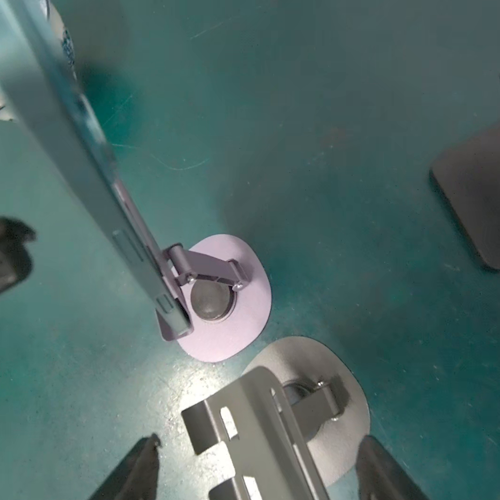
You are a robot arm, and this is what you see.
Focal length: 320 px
**To line up with the lilac stand at (218, 344), does the gripper go right or left?**
left

**which direction in depth does the empty grey stand at (258, 442) travel to get to the lilac stand at (218, 344): farther from the camera or closer to it?**
farther

**Is the empty grey stand at (258, 442) misaligned with the gripper's forward direction by a distance of more than 3.4cm? Return a boolean.**
false

